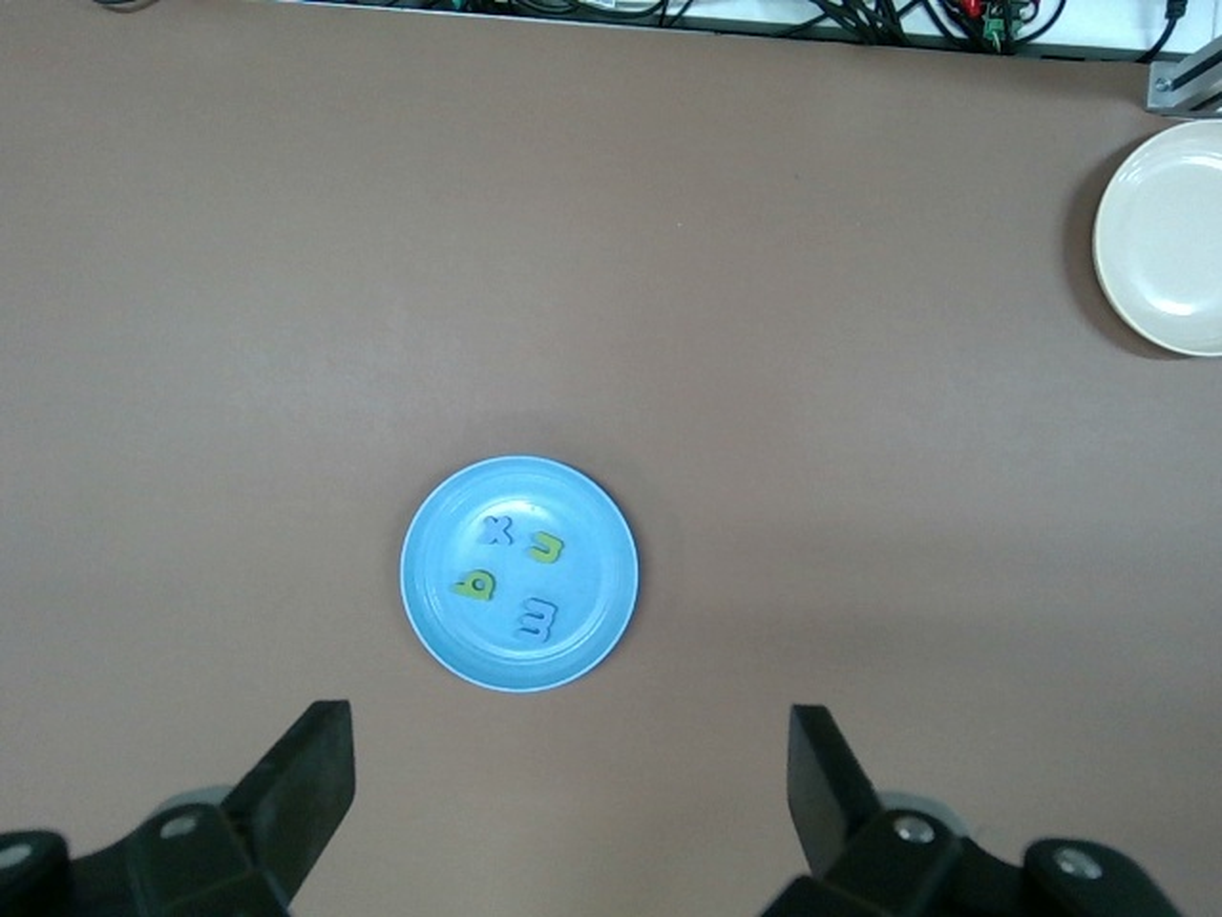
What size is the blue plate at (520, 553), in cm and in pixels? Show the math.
Physical size ≈ 19.8 cm
Edge pixels: (401, 574), (636, 574)
Size in pixels = 636 − 401 = 235 px
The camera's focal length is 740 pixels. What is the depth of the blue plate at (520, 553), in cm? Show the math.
Distance = focal length × physical size ÷ size in pixels = 740 × 19.8 ÷ 235 = 62.3 cm
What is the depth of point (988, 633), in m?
0.653
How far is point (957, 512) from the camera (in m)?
0.651
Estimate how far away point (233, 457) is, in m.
0.639
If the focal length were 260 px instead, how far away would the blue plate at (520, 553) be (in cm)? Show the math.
Distance = focal length × physical size ÷ size in pixels = 260 × 19.8 ÷ 235 = 21.9 cm
